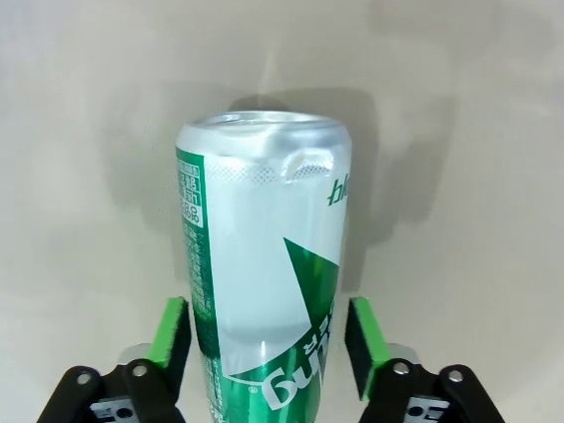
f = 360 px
Query: What's the camera depth reading for the green can at (261, 250)?
Result: 10 cm
Query: What's the 3D distance point (132, 183) to the green can at (261, 250)?
Result: 8 cm
Query: Estimate the camera's range to point (132, 183).
Result: 14 cm
Query: How far apart, point to point, are point (388, 139) and point (525, 4)?
Result: 9 cm
Query: What is the distance between the camera and point (350, 234)?
Result: 15 cm
